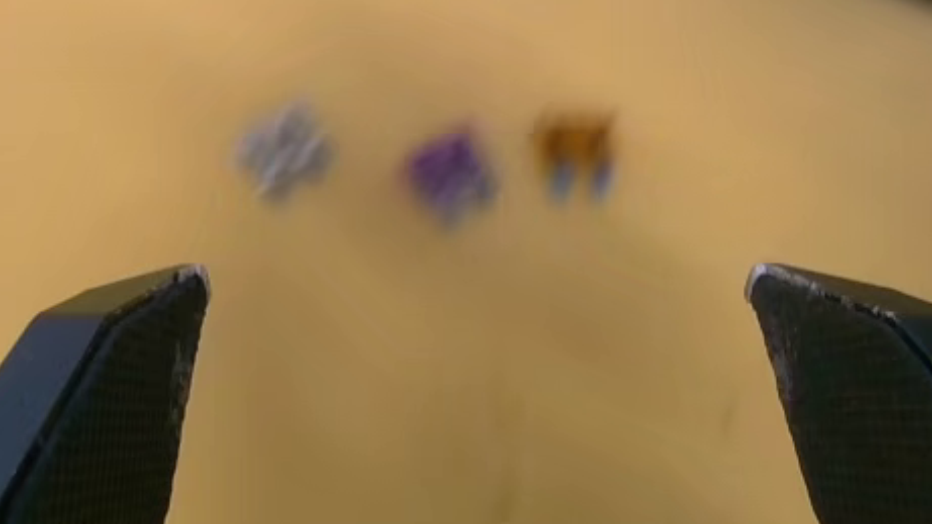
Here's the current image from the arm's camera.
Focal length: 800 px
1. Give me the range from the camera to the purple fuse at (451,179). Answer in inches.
Roughly 7.7 in
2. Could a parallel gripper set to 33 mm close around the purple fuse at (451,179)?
Yep
